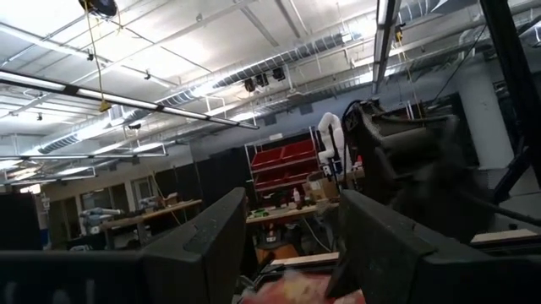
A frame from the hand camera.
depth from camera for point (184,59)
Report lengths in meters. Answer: 4.172 m
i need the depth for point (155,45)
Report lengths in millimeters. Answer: 3686 mm
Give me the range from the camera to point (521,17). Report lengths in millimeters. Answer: 3824 mm
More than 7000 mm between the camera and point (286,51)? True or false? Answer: false
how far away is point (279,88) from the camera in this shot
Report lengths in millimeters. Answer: 5099 mm
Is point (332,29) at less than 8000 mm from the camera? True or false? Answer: true
